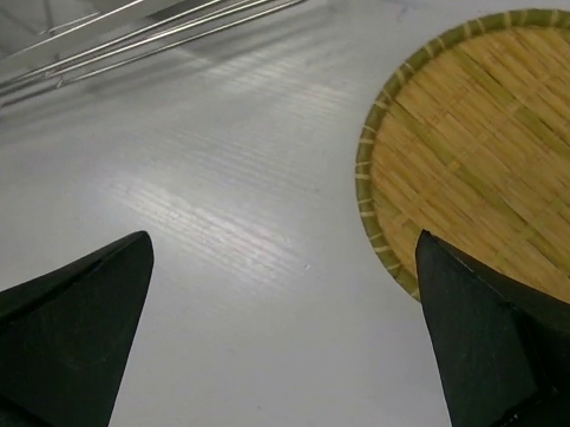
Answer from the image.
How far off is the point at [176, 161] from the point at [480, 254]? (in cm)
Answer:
21.3 centimeters
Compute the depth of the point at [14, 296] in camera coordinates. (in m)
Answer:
0.095 meters
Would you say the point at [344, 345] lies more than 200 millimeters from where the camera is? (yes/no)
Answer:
Yes
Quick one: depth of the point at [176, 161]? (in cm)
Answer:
33.6 centimeters
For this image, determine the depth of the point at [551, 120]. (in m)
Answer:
0.248 meters
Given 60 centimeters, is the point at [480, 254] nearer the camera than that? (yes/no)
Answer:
Yes
